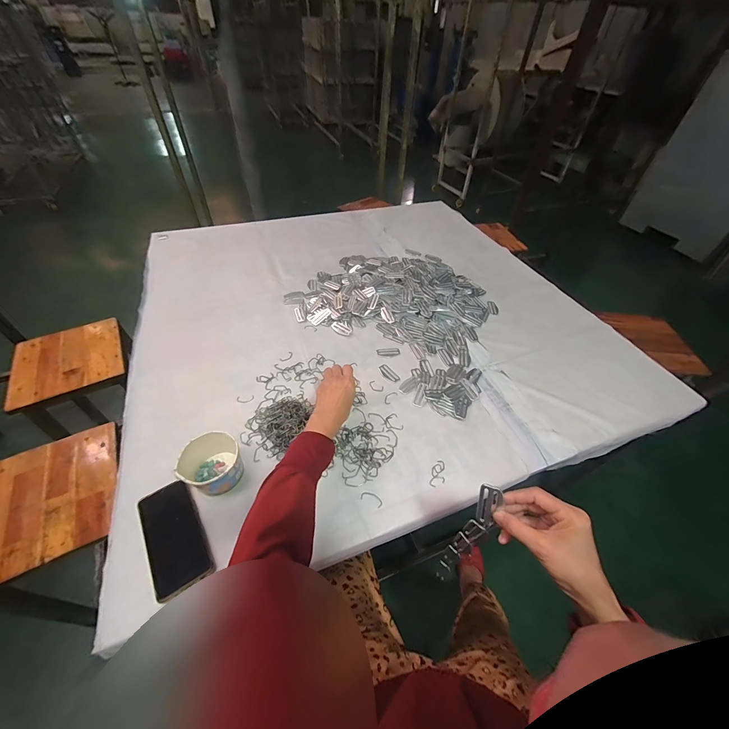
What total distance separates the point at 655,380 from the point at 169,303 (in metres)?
1.263

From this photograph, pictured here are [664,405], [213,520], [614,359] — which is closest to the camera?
[213,520]

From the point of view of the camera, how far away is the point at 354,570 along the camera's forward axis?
1.976 ft

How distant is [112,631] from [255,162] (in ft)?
8.860

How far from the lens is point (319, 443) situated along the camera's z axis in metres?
0.480

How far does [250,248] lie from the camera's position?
1.106m

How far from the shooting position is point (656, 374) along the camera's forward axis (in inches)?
29.95

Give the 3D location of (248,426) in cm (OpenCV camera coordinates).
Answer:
(-23.6, 12.5, 63.8)

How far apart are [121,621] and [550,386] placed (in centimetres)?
87.1

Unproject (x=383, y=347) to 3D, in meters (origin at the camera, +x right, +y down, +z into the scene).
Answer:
(0.049, -0.044, 0.805)

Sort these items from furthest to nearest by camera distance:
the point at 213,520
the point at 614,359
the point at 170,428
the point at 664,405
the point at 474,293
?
1. the point at 474,293
2. the point at 614,359
3. the point at 664,405
4. the point at 170,428
5. the point at 213,520

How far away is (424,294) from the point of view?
906mm

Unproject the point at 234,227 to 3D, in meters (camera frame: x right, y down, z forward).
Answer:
(-0.500, -0.528, 1.214)

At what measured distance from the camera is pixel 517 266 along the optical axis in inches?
43.27

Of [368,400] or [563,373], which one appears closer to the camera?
[368,400]

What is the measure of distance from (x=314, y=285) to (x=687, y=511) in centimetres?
235.1

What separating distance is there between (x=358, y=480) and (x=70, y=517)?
2.023ft

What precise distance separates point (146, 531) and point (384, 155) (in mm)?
2401

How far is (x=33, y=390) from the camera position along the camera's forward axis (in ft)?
2.841

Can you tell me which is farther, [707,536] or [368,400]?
[707,536]

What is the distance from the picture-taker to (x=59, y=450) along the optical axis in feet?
2.473

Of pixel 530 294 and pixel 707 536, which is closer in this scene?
pixel 530 294

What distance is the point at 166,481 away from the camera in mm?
545
